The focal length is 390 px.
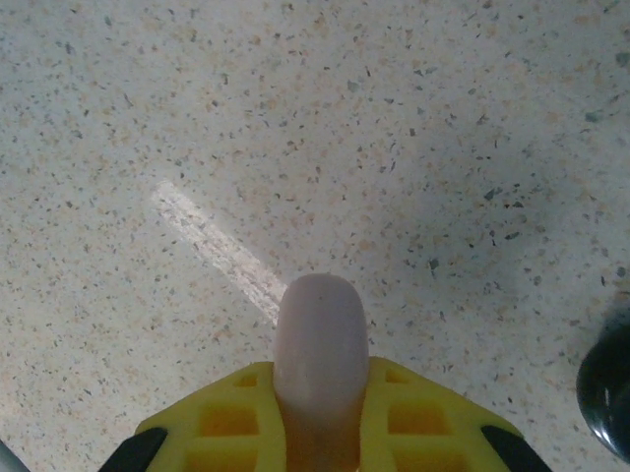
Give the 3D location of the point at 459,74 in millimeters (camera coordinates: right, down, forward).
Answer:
(48, -56, 128)

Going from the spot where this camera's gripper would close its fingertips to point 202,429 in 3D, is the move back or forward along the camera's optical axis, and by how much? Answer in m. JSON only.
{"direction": "back", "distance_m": 0.029}

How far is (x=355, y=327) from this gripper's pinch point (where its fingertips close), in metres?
0.021

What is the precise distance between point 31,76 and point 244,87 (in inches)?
4.65

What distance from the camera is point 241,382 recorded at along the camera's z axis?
0.261 ft

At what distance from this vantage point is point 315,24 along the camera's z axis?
140 mm

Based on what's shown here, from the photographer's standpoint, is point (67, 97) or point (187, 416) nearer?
point (187, 416)

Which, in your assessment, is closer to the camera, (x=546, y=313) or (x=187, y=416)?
(x=187, y=416)

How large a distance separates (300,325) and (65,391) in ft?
0.733

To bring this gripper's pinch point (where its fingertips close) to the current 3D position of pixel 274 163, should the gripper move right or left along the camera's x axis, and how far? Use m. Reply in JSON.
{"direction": "left", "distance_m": 0.019}

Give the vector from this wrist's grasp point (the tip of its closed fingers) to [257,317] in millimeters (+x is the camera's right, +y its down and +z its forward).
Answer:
(-28, 0, 81)

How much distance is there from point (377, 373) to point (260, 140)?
10.7 centimetres

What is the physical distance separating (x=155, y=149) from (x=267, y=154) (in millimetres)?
56

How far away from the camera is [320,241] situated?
15.7 cm

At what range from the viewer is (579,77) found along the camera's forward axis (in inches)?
4.63

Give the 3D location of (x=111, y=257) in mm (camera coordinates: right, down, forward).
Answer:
(-104, 9, 195)

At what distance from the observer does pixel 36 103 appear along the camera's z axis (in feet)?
0.625

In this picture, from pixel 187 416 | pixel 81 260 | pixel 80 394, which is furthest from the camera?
pixel 80 394

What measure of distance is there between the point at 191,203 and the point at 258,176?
0.118ft

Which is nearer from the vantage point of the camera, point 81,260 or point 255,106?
point 255,106

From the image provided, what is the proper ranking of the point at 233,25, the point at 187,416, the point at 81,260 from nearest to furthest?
1. the point at 187,416
2. the point at 233,25
3. the point at 81,260

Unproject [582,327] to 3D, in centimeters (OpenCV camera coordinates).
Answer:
(9.2, 3.0, 13.2)

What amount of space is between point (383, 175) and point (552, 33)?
6.7 centimetres

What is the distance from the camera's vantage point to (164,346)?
0.196m

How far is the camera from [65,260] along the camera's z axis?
8.13 inches

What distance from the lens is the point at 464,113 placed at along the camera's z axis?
0.130m

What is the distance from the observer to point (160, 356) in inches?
7.81
